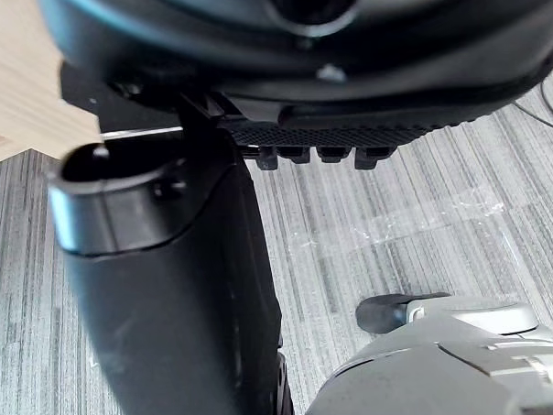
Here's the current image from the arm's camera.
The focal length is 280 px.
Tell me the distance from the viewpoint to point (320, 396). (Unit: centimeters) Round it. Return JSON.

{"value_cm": 9}

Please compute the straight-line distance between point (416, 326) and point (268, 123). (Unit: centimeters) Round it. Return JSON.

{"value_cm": 11}

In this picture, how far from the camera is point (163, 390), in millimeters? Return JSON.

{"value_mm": 55}

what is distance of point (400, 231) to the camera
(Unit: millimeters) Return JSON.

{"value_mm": 578}

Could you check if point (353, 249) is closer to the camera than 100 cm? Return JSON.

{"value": true}

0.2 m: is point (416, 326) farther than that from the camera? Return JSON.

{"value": false}

